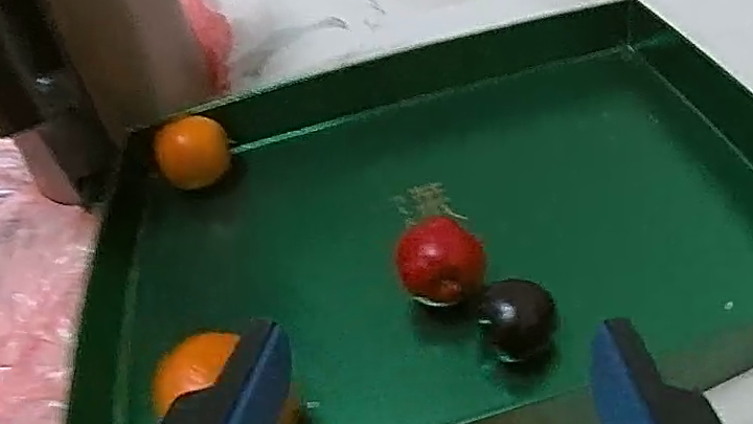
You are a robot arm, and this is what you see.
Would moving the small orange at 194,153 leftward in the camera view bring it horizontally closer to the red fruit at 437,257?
no
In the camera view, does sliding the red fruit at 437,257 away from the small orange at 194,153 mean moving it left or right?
right
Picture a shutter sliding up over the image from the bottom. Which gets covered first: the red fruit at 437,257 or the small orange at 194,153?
the red fruit
